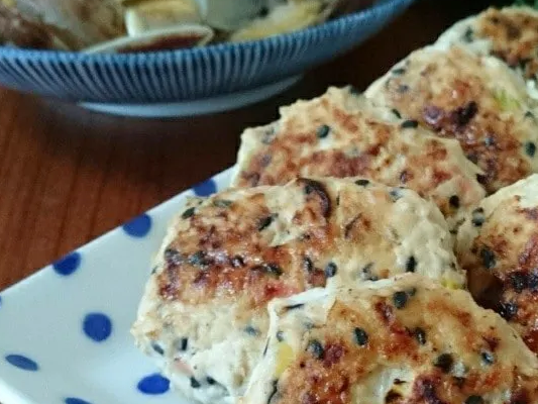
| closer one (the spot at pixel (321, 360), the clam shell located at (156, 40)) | The spot at pixel (321, 360). |
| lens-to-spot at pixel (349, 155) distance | 34 centimeters. |
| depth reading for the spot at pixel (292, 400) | 29 centimeters. |
